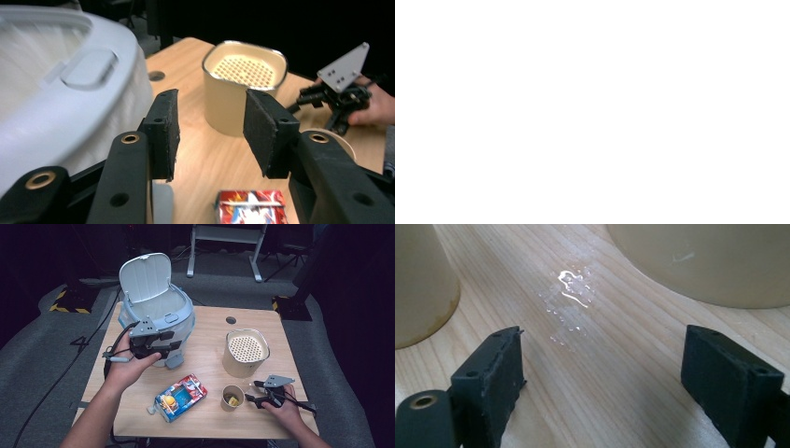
Question: Can you tell how far the spot at (691, 302) is from the camera?
[A] 125 mm [B] 190 mm [C] 83 mm
Answer: [A] 125 mm

Question: Which would the camera see as farther away: the spot at (460, 430) or the spot at (650, 355)?
[A] the spot at (460, 430) [B] the spot at (650, 355)
Answer: [B] the spot at (650, 355)

Question: Report the depth value at the container @ (721, 236).
[A] 97 mm [B] 164 mm [C] 57 mm
Answer: [A] 97 mm

Question: What's the depth to the spot at (650, 333)?
[A] 117 mm [B] 181 mm [C] 75 mm
Answer: [A] 117 mm

Question: Work out which of the spot at (472, 252) and the spot at (637, 413) is closer to the camera.
[A] the spot at (637, 413) [B] the spot at (472, 252)
Answer: [A] the spot at (637, 413)

